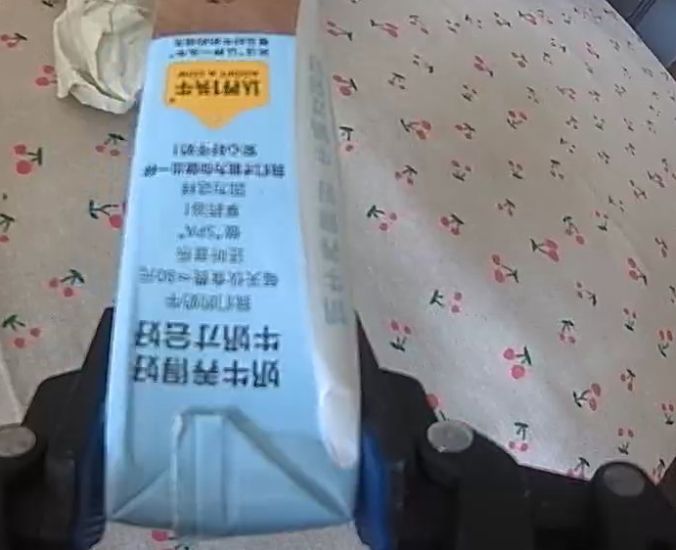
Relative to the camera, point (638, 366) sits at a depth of 27.1 cm.
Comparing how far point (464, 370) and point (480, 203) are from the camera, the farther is point (480, 203).
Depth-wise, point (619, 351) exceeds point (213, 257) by 17.3 cm.
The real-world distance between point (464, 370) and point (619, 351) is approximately 9.0 cm.
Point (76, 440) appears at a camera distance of 7.8 cm.
